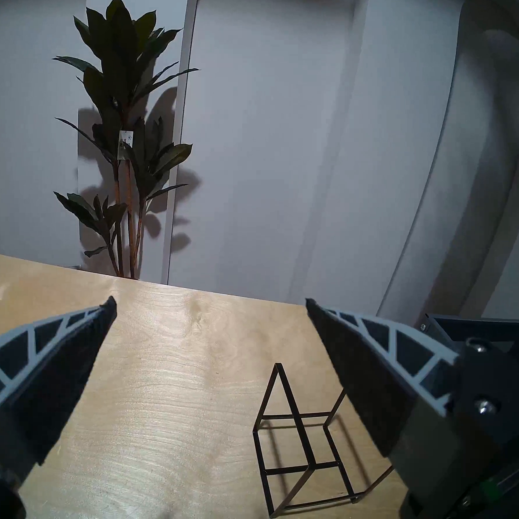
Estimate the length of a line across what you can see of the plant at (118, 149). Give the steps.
Actual size ≈ 104.3 cm
Edge pixels: (110, 256), (129, 14)
Size in pixels = sqrt((129 - 110)^2 + (256 - 14)^2) = 243 px
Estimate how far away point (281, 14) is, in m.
1.282
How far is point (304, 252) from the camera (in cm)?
163.6
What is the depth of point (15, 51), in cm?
140.6
